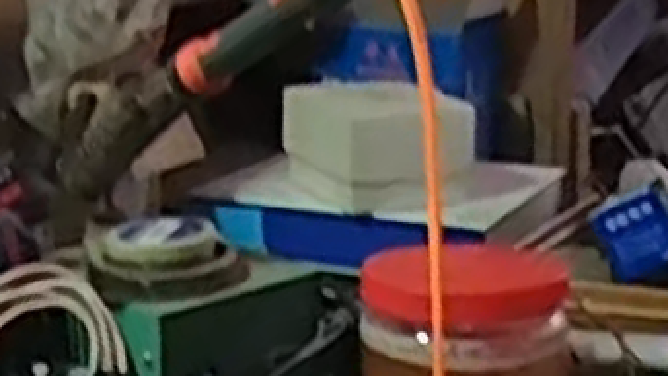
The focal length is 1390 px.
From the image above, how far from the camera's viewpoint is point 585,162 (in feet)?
3.696

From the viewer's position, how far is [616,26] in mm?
1529

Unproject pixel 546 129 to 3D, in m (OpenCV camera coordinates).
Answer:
(0.171, -0.047, 1.115)

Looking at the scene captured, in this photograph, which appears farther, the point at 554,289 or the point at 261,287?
the point at 261,287

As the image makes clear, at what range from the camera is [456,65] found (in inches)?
40.78

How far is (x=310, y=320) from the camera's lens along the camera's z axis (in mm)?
732

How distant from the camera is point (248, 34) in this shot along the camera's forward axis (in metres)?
0.626

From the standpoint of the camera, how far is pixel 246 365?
729 mm

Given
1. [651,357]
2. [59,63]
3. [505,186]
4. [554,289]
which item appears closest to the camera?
[554,289]

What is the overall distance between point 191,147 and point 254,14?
0.250 meters

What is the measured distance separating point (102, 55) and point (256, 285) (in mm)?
174

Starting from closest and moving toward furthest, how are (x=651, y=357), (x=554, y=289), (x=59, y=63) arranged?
(x=554, y=289)
(x=651, y=357)
(x=59, y=63)

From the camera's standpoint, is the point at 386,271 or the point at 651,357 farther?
the point at 651,357

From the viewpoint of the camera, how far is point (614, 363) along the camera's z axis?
27.53 inches

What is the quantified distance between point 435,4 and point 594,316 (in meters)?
0.457

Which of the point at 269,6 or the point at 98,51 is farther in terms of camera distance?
the point at 98,51

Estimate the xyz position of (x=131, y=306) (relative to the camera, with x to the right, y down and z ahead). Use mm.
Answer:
(-98, 58, 680)

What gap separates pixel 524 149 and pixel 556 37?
0.094 m

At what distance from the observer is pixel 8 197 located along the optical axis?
27.43 inches

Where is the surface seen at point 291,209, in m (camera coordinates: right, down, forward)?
(-0.026, 0.013, 0.862)

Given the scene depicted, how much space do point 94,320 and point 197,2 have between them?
0.429m

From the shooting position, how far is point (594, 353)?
0.708 metres

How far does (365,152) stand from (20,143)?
201 millimetres
